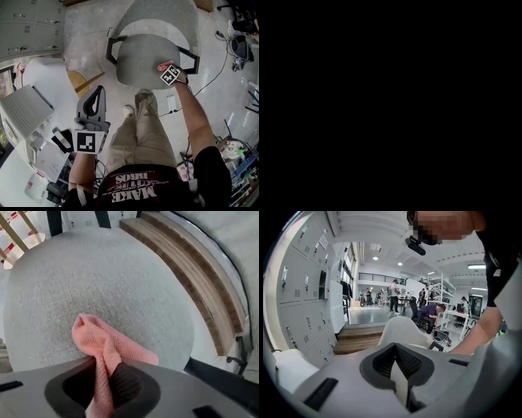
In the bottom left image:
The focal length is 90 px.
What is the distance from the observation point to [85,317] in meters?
0.106

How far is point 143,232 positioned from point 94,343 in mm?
1110

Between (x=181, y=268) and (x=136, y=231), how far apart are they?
577 mm

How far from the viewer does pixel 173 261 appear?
0.720 meters

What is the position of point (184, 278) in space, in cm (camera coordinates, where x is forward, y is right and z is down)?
(72.9, 48.2, -29.4)

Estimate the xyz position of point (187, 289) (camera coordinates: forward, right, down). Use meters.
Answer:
(0.761, 0.518, -0.205)

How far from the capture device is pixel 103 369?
0.283 ft

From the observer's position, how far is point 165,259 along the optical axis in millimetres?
754

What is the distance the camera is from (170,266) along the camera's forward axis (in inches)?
30.07

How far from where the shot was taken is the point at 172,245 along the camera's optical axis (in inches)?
30.99

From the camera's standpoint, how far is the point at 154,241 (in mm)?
743

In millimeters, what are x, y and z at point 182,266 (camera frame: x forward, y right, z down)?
(730, 488, -407)

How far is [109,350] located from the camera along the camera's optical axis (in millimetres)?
96

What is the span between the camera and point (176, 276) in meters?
0.771
